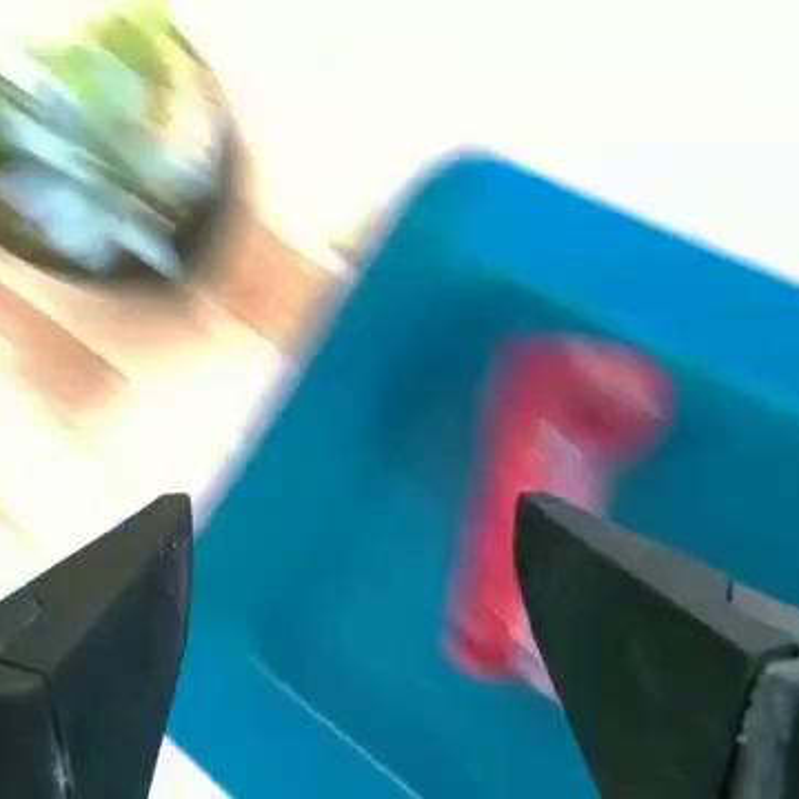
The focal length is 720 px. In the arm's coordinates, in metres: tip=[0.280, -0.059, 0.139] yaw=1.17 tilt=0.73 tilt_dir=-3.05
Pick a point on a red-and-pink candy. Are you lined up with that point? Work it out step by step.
Red-and-pink candy: at (513, 462)
Spot straight below the gripper: (490, 559)
Error right in the image ≈ 0.010 m
Error up in the image ≈ 0.030 m
Image right, in the arm's axes = (cos(yaw), sin(yaw)) = (cos(1.17), sin(1.17)) = (0.390, 0.921)
Image up, in the arm's axes = (-sin(yaw), cos(yaw)) = (-0.921, 0.390)
Move = error right · image right + error up · image up = 0.010 · (0.390, 0.921) + 0.030 · (-0.921, 0.390) = (-0.024, 0.021) m
Target = tip + move = (0.280, -0.059) + (-0.024, 0.021) = (0.256, -0.038) m
Length of the move = √((-0.024)² + 0.021²) = 0.032 m
Lined up (within 0.02 m)? 0.032 ≥ 0.02, so no
